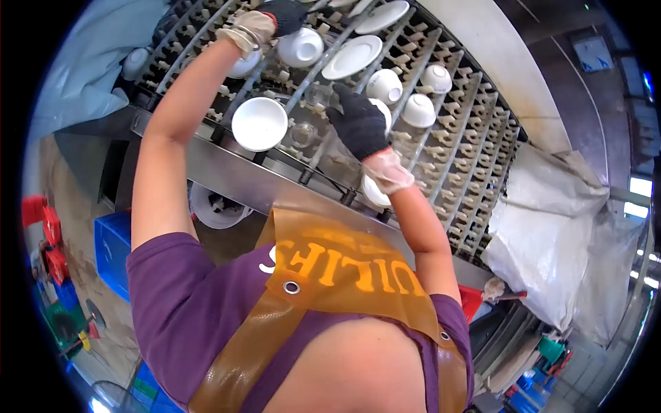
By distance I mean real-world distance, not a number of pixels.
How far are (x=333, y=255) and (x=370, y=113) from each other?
22.2cm

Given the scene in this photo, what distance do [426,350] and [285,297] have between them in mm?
143

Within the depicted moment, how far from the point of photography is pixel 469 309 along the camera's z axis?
77.3cm

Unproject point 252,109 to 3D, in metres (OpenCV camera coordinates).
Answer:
(-0.153, -0.156, 0.298)

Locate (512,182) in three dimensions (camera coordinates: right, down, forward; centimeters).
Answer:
(66.1, -8.8, 64.4)

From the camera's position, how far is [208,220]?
35.40 inches

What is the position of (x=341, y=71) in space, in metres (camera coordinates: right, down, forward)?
(-0.010, -0.273, 0.372)

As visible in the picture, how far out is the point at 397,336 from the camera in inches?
6.24

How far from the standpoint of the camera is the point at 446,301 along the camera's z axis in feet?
0.798

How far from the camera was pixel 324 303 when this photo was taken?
174 mm

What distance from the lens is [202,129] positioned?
0.325 m

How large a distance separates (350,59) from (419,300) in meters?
0.452

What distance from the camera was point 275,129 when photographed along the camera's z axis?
32.3cm

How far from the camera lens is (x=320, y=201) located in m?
0.407

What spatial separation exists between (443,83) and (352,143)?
0.355 m

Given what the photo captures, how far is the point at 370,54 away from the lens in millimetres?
341

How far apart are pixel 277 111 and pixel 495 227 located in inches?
29.73

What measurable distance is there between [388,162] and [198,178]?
13.58 inches
